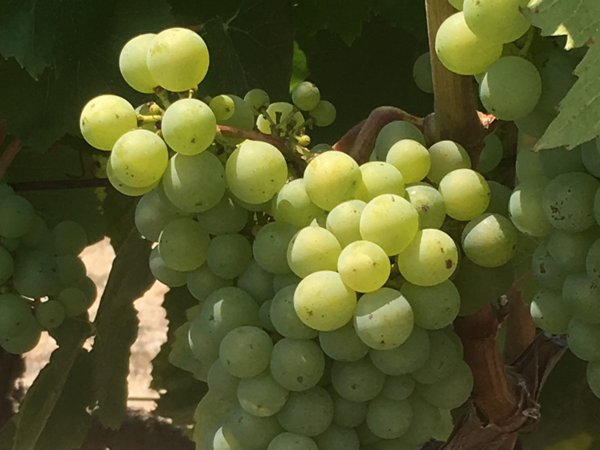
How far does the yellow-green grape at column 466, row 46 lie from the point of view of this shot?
It's roughly 339 mm from the lens.
